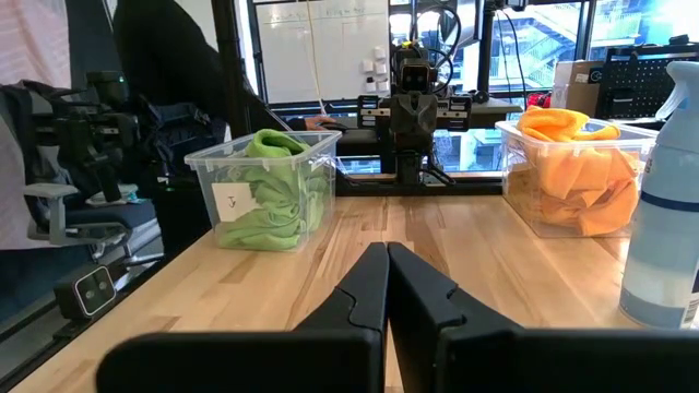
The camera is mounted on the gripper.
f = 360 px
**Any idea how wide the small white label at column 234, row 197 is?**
6.1 centimetres

